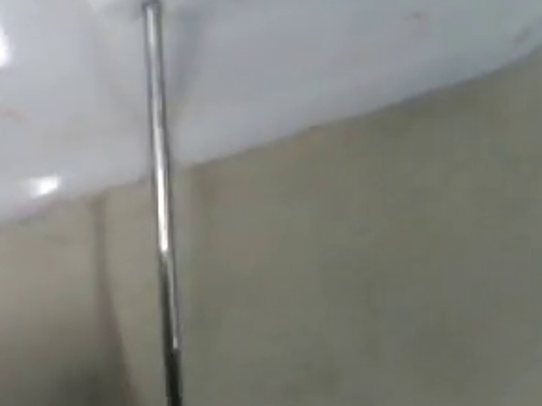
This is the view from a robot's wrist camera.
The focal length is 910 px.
### Using depth, how far is the spot at pixel (529, 306) from the spot at pixel (135, 351)? Roughly is fine.
Roughly 8 centimeters.

### Tell me the distance from the viewpoint to the spot at pixel (514, 274). Roughly is fine.
Roughly 18 centimeters.

### If I'm looking through this camera, how far away is the spot at pixel (10, 47)? Roughly is fine.
Roughly 12 centimeters.

